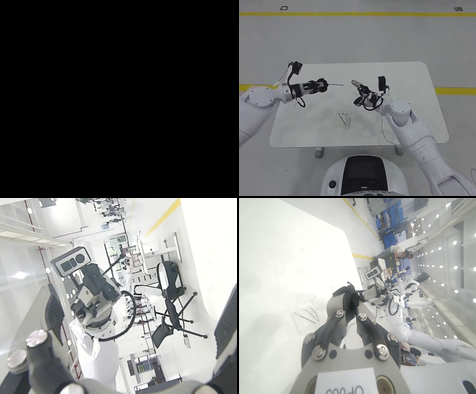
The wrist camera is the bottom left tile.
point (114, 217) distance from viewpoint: 669 cm
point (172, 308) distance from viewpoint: 287 cm
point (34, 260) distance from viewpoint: 703 cm
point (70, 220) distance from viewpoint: 703 cm
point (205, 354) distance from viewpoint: 283 cm
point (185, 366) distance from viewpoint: 441 cm
